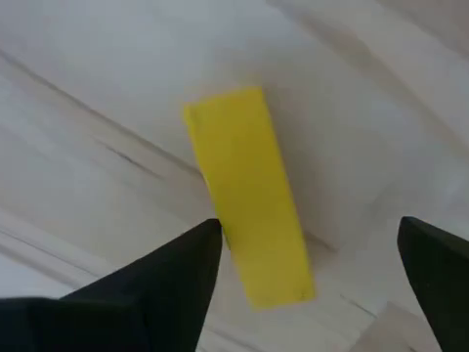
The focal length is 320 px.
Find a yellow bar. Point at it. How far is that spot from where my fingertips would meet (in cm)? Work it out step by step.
Where the fingertips would meet: at (312, 232), depth: about 10.9 cm
Yellow bar: at (247, 196), depth: about 10.3 cm
Ahead = object depth - fingertip depth = 10.3 - 10.9 = -0.6 cm
Right of the fingertips: about -2.2 cm
Down from the fingertips: about -1.3 cm
Total distance = sqrt(ahead^2 + right^2 + down^2) = sqrt((-0.6)^2 + (-2.2)^2 + (-1.3)^2) = 2.6 cm
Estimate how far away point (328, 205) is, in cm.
12.1
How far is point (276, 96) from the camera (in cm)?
11.0
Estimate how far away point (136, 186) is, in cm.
12.0
